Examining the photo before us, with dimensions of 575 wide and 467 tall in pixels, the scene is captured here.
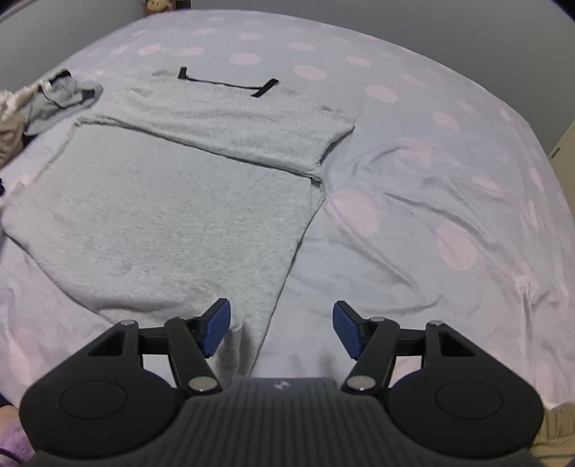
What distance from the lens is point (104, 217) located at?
0.240 metres

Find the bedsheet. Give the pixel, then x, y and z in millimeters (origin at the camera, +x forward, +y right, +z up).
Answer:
(431, 200), at (296, 178, 57)

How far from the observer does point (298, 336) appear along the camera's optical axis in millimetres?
230

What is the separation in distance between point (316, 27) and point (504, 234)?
737 mm

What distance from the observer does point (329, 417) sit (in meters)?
0.046

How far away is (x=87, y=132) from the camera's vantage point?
0.307 metres

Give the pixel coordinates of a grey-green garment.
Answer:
(60, 96)

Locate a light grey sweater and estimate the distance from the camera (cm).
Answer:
(172, 215), 25.2 cm

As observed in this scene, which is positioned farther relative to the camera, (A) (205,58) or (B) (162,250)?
(A) (205,58)

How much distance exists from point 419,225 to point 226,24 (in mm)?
758

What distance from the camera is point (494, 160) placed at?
0.374 m

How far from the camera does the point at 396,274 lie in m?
0.254

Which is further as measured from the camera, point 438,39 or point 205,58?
point 438,39

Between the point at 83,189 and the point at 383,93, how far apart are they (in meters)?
0.502

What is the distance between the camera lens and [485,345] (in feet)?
0.723

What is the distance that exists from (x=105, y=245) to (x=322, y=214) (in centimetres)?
22.7

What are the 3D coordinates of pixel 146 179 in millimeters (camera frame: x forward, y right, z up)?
(268, -160, 76)

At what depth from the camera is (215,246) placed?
245 millimetres

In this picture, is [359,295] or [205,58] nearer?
[359,295]

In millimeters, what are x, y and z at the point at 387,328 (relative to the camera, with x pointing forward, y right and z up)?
(88, 35, -29)
